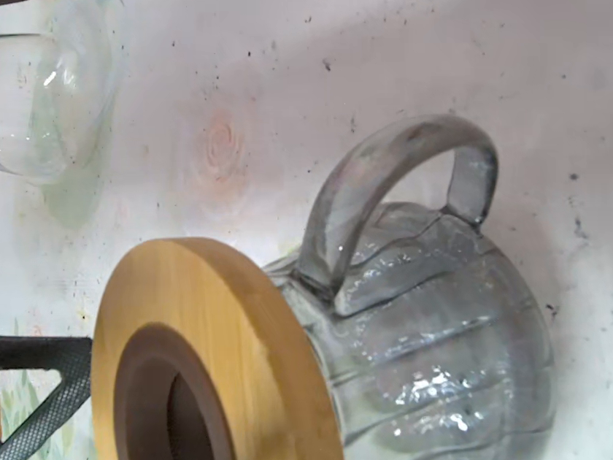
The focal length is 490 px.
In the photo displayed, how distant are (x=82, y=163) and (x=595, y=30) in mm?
397

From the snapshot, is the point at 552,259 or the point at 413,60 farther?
the point at 413,60

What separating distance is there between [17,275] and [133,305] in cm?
53.9

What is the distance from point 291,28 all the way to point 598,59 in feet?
0.463

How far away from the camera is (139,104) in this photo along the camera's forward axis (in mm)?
357

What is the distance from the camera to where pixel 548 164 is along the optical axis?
15.9 cm

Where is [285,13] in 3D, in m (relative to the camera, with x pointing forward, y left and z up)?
(0.245, 0.010, 0.099)

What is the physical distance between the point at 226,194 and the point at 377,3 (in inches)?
5.10

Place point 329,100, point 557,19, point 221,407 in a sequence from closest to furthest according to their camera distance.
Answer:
point 221,407 < point 557,19 < point 329,100

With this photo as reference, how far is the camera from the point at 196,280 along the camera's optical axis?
102 millimetres

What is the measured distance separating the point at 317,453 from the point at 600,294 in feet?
0.366

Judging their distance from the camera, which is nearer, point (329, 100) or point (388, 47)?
point (388, 47)

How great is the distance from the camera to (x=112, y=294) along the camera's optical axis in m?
0.134

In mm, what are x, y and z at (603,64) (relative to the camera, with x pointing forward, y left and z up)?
(147, -89, 46)

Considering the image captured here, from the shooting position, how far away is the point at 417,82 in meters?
0.193

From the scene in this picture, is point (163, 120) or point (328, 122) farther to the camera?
point (163, 120)

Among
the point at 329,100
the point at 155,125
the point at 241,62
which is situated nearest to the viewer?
the point at 329,100

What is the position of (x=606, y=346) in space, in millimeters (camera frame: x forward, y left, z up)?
(148, -92, -34)

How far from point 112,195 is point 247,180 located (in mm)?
171

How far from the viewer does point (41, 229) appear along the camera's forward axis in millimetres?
515

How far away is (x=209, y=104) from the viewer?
294mm

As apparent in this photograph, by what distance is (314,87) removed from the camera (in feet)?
0.762

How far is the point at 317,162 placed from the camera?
0.232 meters
